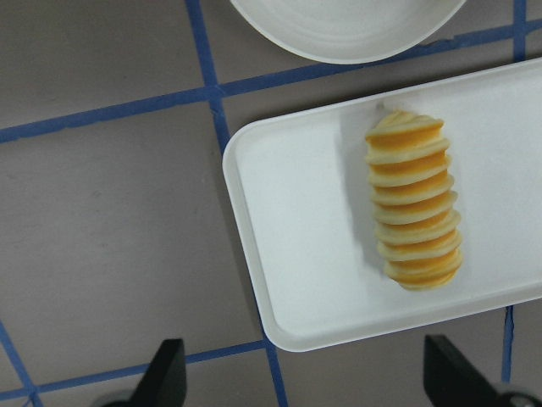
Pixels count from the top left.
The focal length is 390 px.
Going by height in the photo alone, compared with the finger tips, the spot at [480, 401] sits lower.
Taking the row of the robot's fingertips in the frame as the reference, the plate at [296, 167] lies above it.
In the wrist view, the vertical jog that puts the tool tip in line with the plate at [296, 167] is 6.9 centimetres up.
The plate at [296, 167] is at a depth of 32.0 centimetres.
